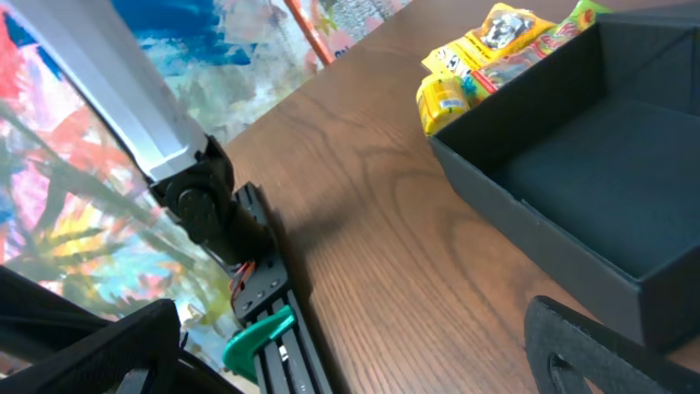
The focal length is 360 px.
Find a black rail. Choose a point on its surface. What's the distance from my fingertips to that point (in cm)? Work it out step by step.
Where the fingertips would meet: at (346, 325), depth: about 9.5 cm
Black rail: at (302, 352), depth: about 30.6 cm
Forward = object depth - fingertip depth = 30.6 - 9.5 = 21.1 cm
Right of the fingertips: about -3.8 cm
Down from the fingertips: about 10.1 cm
Distance = sqrt(forward^2 + right^2 + down^2) = sqrt(21.1^2 + (-3.8)^2 + 10.1^2) = 23.7 cm
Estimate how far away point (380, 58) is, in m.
0.749
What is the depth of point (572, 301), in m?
0.236
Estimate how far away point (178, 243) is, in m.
1.264
